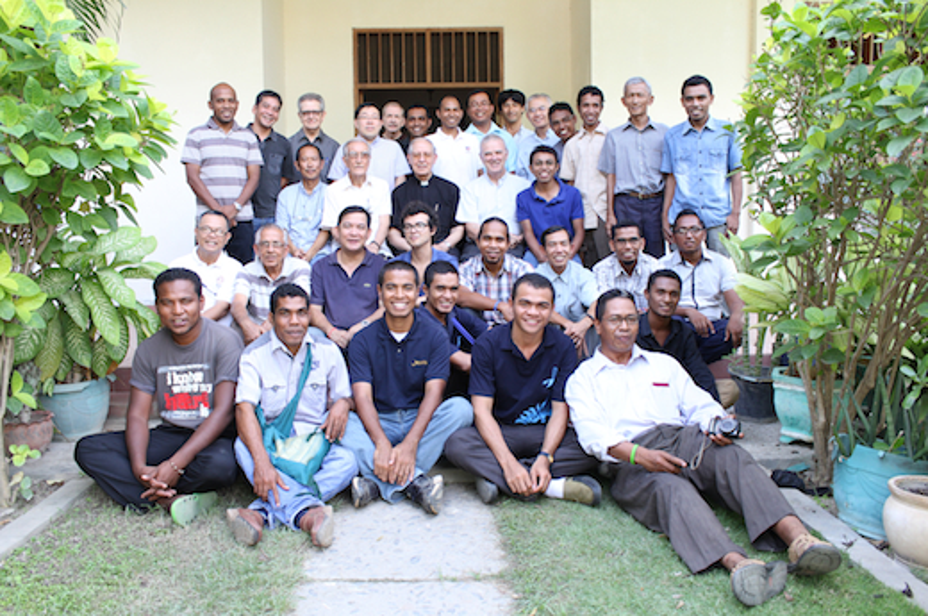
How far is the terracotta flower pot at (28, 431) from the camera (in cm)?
403.1
